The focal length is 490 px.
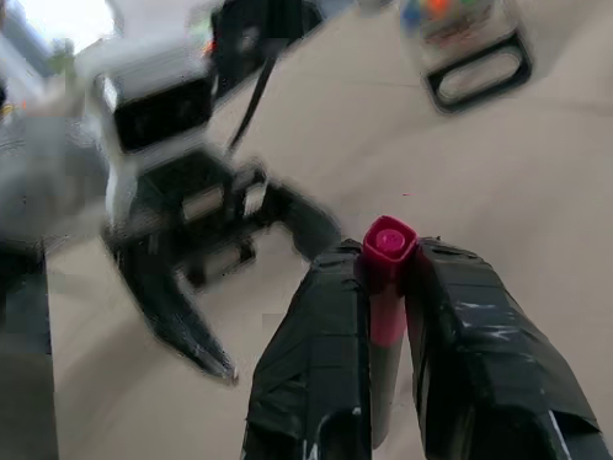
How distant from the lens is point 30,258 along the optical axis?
0.32 m

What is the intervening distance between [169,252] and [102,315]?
25.8cm

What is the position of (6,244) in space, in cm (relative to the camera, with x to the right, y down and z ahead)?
(-17.9, 0.8, 30.0)

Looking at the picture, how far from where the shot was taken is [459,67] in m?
0.36

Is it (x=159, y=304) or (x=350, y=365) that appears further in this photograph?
(x=159, y=304)

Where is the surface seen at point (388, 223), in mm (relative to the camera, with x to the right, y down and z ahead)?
(16, -1, 94)

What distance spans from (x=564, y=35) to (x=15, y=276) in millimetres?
437

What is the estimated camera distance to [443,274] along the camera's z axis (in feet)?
0.25

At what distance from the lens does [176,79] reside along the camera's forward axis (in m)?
0.19

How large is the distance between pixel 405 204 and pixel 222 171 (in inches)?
5.71

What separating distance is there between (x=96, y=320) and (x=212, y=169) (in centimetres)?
28.0

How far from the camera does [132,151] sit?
210mm

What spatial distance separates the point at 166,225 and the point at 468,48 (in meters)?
0.27

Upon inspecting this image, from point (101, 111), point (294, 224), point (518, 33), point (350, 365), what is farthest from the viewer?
point (518, 33)

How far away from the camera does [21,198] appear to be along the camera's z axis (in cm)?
27.9

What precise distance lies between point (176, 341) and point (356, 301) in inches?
4.81

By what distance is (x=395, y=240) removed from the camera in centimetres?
9.0

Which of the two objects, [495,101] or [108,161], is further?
[495,101]

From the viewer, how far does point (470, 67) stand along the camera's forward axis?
35.8 cm

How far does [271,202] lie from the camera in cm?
23.9

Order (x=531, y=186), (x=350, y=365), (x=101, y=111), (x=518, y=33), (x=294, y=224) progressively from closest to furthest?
(x=350, y=365) → (x=101, y=111) → (x=294, y=224) → (x=531, y=186) → (x=518, y=33)

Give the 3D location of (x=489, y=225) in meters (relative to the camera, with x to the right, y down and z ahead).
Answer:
(0.103, -0.002, 0.268)

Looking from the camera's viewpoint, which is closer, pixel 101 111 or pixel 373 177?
pixel 101 111
